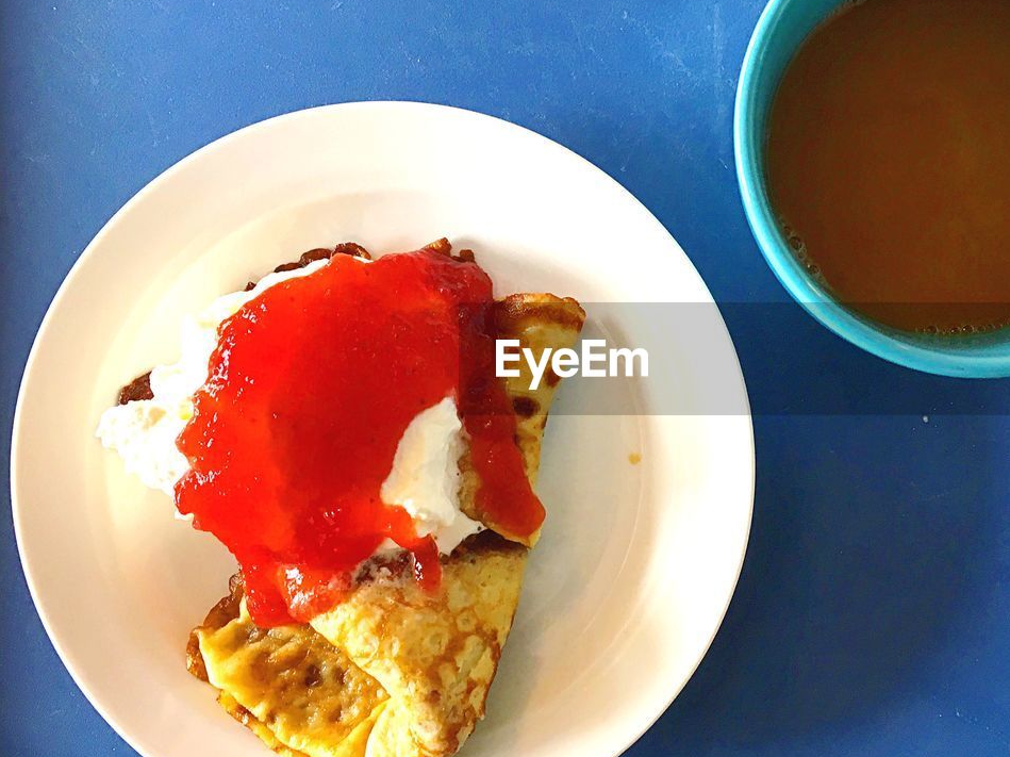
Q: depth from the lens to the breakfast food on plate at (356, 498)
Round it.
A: 13 in
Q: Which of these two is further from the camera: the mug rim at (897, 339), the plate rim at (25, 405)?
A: the plate rim
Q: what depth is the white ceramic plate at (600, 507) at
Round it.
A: 14 in
